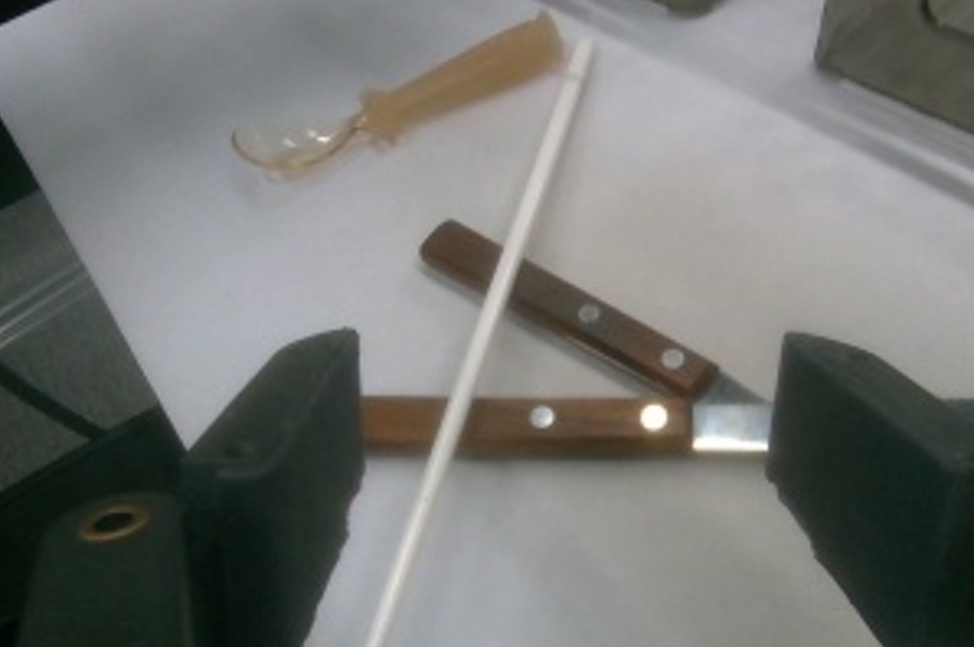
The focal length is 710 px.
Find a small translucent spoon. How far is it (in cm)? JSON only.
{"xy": [521, 50], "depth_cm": 26.7}
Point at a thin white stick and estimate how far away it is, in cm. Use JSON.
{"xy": [547, 155], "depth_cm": 24.2}
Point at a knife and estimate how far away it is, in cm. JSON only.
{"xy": [714, 419], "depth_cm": 17.3}
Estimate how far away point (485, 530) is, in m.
0.18
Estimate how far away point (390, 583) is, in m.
0.17
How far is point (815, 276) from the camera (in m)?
0.20
